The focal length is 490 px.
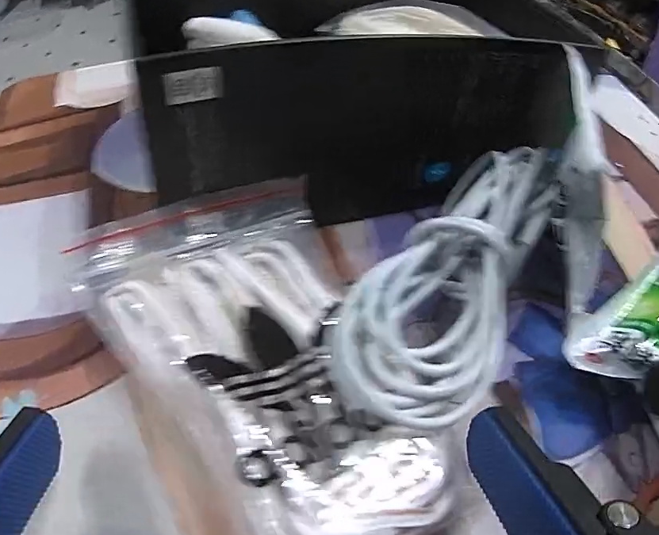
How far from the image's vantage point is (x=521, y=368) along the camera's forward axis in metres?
0.150

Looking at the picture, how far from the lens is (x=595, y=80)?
0.167m

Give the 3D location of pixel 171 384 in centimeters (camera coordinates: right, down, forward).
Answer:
(-3.7, 2.8, 10.8)

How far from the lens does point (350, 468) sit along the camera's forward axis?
0.325 feet

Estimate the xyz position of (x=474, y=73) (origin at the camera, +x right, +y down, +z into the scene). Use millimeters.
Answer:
(49, -63, 146)

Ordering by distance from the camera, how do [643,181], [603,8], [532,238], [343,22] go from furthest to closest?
[603,8], [643,181], [343,22], [532,238]

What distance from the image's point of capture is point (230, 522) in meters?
0.109

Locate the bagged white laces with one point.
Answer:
[269, 377]

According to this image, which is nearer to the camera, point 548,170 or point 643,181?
point 548,170

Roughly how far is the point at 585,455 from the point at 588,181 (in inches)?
3.26

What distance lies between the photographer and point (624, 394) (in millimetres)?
147

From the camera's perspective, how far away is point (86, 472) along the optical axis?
11.0 centimetres

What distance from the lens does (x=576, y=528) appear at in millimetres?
69

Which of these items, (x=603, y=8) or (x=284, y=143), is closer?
(x=284, y=143)

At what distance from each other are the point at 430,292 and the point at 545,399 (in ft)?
0.182

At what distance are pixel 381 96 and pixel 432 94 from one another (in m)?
0.018

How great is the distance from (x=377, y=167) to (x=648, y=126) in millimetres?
256

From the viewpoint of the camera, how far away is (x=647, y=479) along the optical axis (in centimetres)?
12.6
